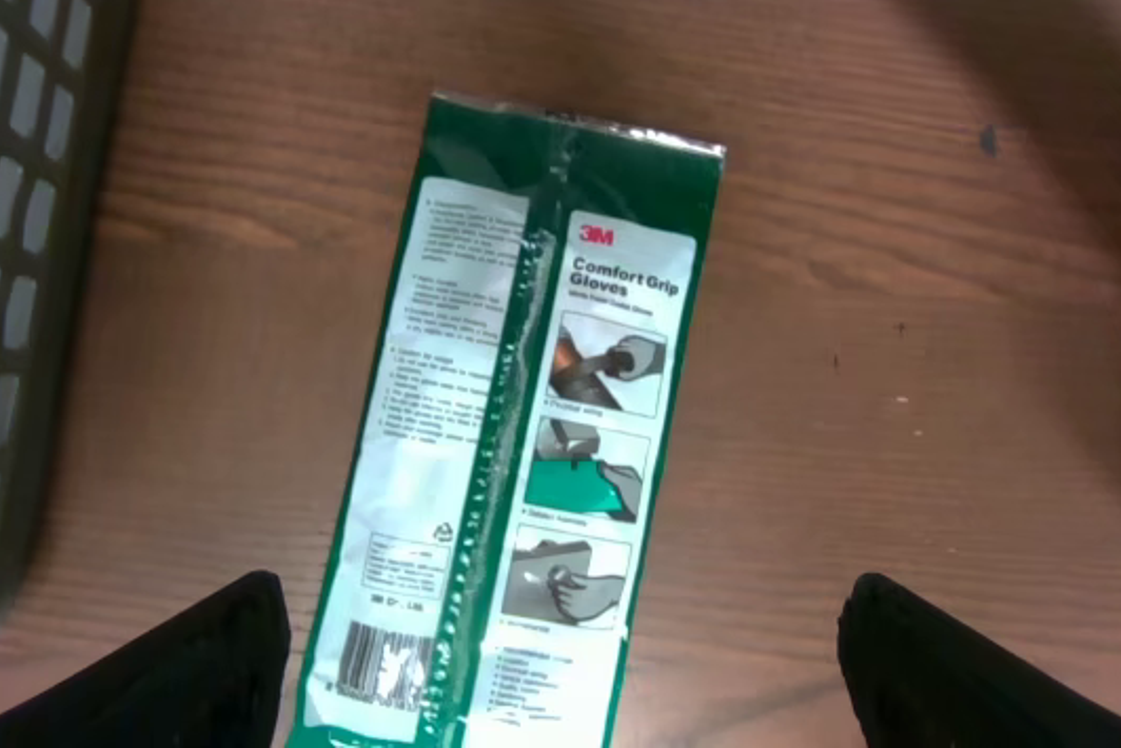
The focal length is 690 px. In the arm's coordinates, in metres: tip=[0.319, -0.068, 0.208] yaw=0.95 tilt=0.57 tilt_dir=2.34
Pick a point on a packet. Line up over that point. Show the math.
Packet: at (466, 650)
Spot straight below the gripper: (502, 492)
Gap right in the picture ~ -0.014 m
Gap up in the picture ~ -0.069 m
Picture right, in the arm's axes = (cos(yaw), sin(yaw)) = (cos(0.95), sin(0.95)) = (0.582, 0.813)
Picture up, in the arm's axes = (-sin(yaw), cos(yaw)) = (-0.813, 0.582)
Move = gap right * picture right + gap up * picture up = -0.014 * (0.582, 0.813) + (-0.069) * (-0.813, 0.582) = (0.048, -0.052) m
Target = tip + move = (0.319, -0.068) + (0.048, -0.052) = (0.367, -0.120) m
Distance to move = sqrt(0.048**2 + (-0.052)**2) = 0.071 m
Lined up to begin with (within 0.02 m)? 0.071 >= 0.02, so no
